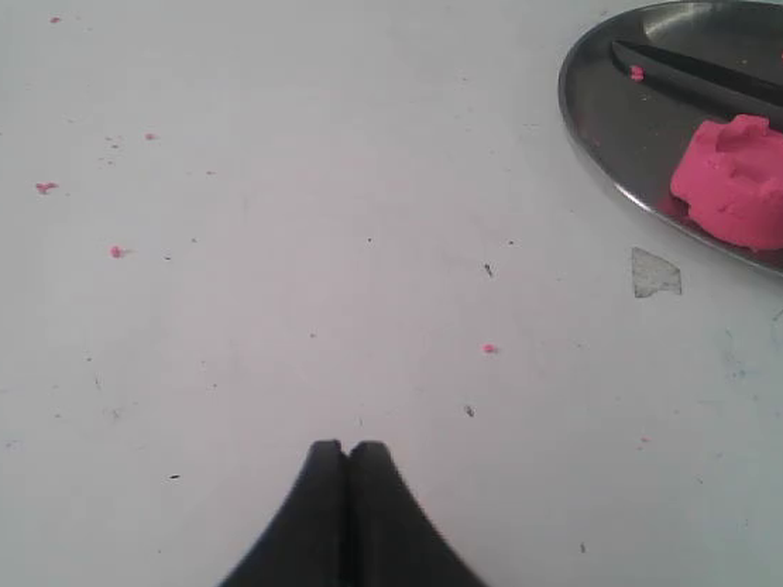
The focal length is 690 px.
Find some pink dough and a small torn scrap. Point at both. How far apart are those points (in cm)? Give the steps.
Pink dough: pixel (738, 182), depth ≈ 30.3 cm
Small torn scrap: pixel (656, 274), depth ≈ 30.7 cm
Offset in the image plane ≈ 5.1 cm
Depth offset = 30.7 − 30.3 = 0.4 cm
Straight-line distance = √(offset in the image plane² + depth offset²) = √(5.1² + 0.4²) = 5.1 cm
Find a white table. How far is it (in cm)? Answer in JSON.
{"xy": [117, 250], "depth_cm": 30.7}
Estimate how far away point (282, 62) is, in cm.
42.3
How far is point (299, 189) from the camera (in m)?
0.340
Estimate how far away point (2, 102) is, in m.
0.384
